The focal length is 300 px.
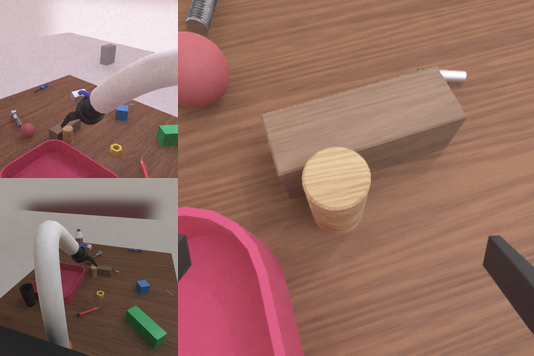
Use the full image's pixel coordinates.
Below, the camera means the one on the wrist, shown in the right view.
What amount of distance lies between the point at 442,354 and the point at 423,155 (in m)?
0.144

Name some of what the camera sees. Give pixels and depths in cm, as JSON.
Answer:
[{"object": "cylinder", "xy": [336, 188], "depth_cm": 16.2}, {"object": "ball", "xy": [189, 69], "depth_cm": 21.1}, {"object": "block", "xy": [366, 124], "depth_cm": 20.0}, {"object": "battery", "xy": [452, 75], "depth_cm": 26.9}]

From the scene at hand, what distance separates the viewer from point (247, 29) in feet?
0.959

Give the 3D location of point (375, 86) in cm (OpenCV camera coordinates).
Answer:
(1.4, -6.5, 21.2)

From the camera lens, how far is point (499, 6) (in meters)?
0.319

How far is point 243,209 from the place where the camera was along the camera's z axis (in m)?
0.225

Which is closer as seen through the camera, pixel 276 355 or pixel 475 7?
pixel 276 355

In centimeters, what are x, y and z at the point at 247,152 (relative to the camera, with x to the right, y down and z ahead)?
(-8.9, -2.1, 24.2)

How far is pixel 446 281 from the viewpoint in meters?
0.212

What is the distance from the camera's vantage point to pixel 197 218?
0.170 m

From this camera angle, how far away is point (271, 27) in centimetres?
29.4

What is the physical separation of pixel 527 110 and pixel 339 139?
0.605ft

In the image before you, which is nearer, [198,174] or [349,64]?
[198,174]

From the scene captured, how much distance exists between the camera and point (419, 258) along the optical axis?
21.7 cm

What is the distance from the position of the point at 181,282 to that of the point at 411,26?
0.996 ft

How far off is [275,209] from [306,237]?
0.108 ft

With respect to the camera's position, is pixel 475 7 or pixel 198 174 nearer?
pixel 198 174

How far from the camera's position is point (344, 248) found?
217 millimetres
